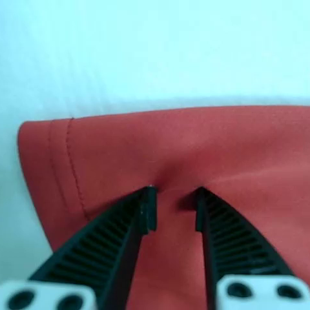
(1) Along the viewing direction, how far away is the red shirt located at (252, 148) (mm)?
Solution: Roughly 127 millimeters from the viewpoint.
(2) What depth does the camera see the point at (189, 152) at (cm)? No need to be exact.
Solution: Estimated at 12 centimeters.
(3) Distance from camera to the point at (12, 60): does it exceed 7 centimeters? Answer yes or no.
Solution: Yes
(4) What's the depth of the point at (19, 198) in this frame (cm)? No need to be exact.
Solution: Somewhere near 14 centimeters.
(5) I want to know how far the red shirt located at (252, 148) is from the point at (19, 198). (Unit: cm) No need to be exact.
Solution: Roughly 11 centimeters.
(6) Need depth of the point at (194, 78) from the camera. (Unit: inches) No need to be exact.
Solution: Close to 5 inches.
